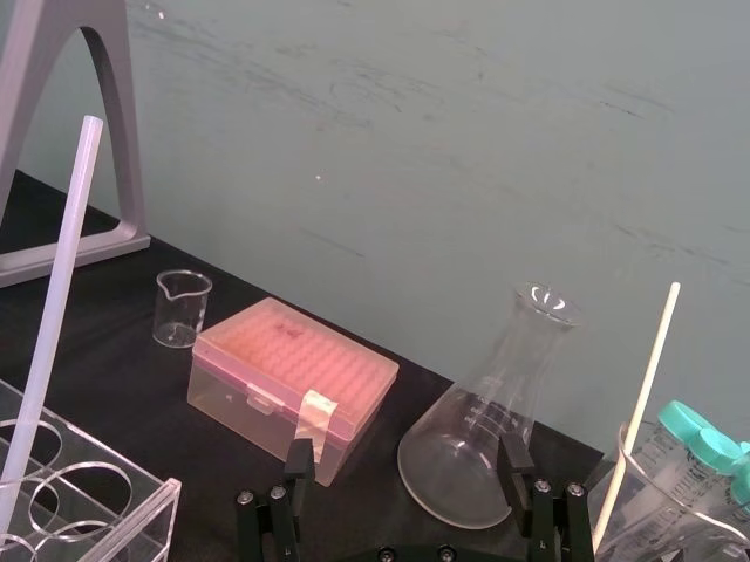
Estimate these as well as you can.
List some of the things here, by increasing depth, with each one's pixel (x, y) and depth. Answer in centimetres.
1. white plastic tube: [56, 297], 18.6 cm
2. small glass beaker: [647, 522], 25.5 cm
3. pink pipette tip box: [254, 370], 28.0 cm
4. glass erlenmeyer flask: [447, 460], 28.6 cm
5. gray plastic stand: [39, 31], 29.6 cm
6. small glass beaker: [181, 305], 33.4 cm

